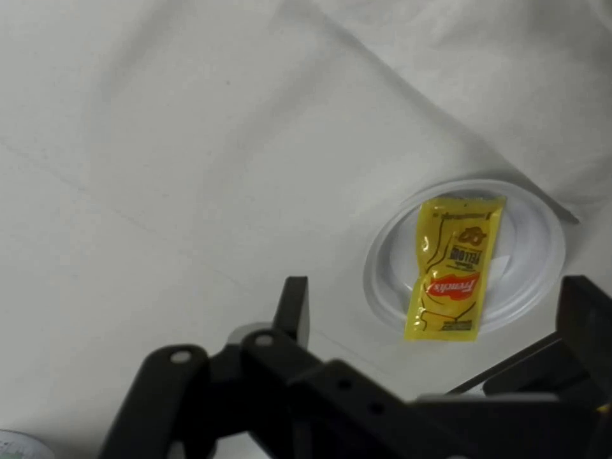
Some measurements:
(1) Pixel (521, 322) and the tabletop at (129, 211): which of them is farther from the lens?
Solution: My answer is pixel (521, 322).
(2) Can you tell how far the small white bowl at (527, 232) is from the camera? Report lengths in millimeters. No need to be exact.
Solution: I'd say 214 millimetres.
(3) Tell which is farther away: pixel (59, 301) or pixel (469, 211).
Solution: Pixel (59, 301) is the more distant one.
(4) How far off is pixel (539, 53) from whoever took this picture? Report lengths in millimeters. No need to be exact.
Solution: It's about 164 millimetres away.
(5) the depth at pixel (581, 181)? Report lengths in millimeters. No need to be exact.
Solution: Roughly 199 millimetres from the viewpoint.
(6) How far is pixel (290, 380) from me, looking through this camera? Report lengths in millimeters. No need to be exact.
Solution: Approximately 95 millimetres.
